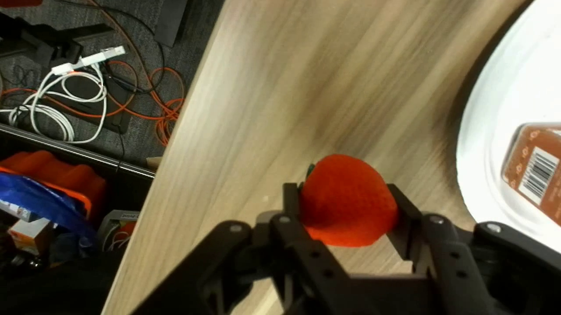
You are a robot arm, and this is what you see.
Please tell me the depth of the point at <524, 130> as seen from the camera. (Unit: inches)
7.7 inches.
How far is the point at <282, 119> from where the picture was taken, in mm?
200 millimetres.
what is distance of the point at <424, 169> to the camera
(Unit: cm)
21.7 centimetres.
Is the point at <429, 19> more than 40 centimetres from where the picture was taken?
No.
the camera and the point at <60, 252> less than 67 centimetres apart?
No.
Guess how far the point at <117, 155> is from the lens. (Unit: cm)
144.9 centimetres.
